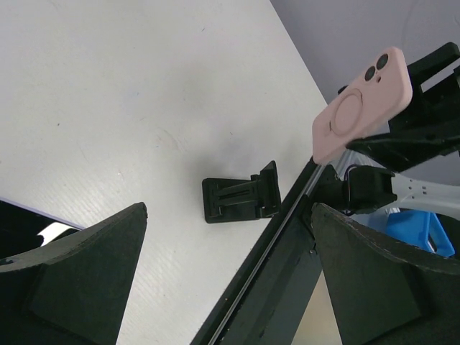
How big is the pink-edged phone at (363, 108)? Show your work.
True span ≈ 14.5 cm
Endpoints: (313, 158), (406, 67)
Span in the image = √((406 - 313)² + (158 - 67)²) = 130 px
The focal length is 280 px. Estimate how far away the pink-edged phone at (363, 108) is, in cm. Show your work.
Depth = focal length · true span / span in the image = 280 · 14.5 / 130 = 31.2 cm
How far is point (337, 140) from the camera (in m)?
0.337
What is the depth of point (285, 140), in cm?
60.4
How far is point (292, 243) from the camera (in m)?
0.539
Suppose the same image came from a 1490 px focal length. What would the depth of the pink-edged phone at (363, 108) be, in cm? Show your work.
Depth = focal length · true span / span in the image = 1490 · 14.5 / 130 = 166.2 cm
